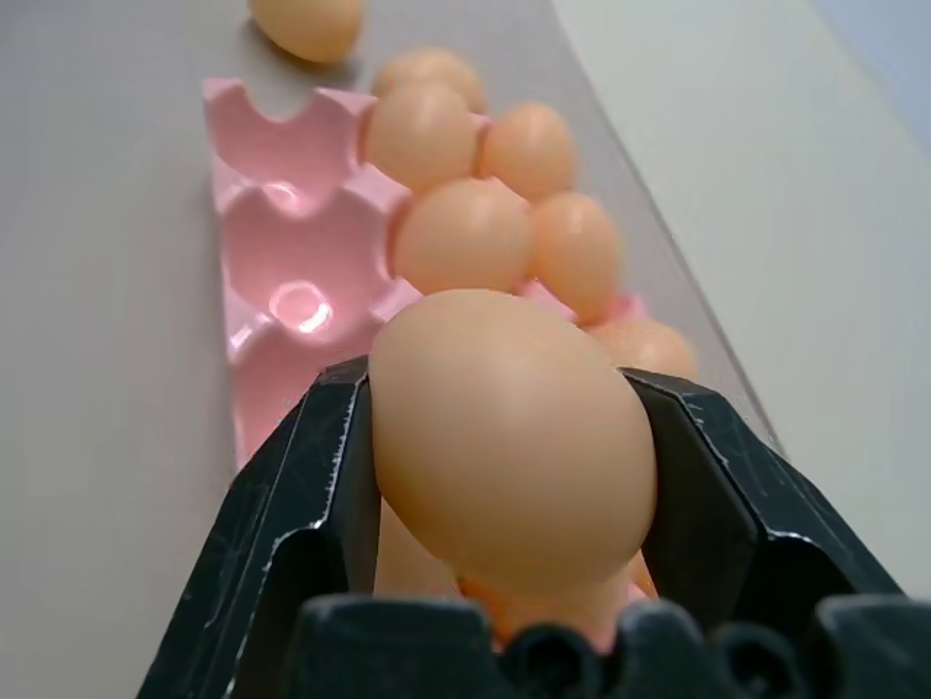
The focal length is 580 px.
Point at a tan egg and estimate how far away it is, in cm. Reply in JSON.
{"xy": [515, 459], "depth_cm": 7.3}
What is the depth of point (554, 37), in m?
0.36
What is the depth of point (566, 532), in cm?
7.3
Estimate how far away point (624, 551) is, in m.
0.08
